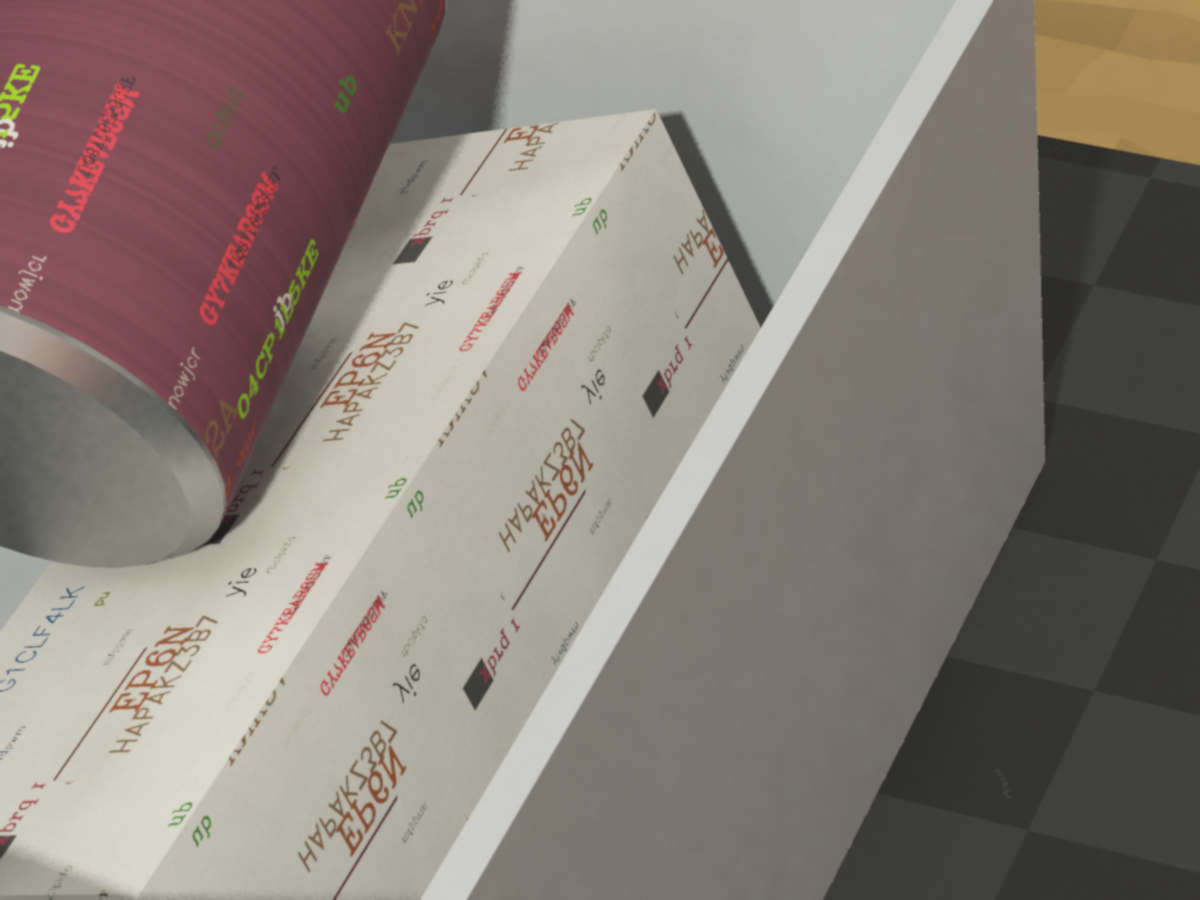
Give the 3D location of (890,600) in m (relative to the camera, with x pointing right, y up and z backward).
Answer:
(0.049, -0.026, -0.732)

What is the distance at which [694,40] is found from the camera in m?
0.767

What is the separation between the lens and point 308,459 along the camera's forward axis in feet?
2.306

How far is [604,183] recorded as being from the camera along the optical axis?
73.7cm

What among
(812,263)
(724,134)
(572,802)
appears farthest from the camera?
(724,134)

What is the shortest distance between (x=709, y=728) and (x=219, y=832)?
76mm

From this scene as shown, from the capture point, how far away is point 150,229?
656 mm

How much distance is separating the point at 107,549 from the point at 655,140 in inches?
5.05

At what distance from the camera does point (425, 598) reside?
2.247 feet

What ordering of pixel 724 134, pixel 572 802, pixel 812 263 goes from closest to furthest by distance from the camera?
pixel 572 802 < pixel 812 263 < pixel 724 134

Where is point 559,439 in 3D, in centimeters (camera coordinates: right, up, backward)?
(-0.7, 0.2, -72.0)

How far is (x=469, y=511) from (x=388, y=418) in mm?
21

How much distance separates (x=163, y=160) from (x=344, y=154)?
3.8cm

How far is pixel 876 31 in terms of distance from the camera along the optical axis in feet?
2.458

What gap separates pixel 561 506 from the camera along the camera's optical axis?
2.358 ft

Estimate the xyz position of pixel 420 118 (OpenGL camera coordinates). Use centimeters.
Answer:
(-3.4, 6.2, -80.7)

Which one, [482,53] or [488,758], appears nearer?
[488,758]

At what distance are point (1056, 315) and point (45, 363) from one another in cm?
26.0

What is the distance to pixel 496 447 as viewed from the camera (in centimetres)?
70.4

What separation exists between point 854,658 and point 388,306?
0.326ft

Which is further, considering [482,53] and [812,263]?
[482,53]

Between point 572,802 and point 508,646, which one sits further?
point 508,646

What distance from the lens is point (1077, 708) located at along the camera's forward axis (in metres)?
0.759
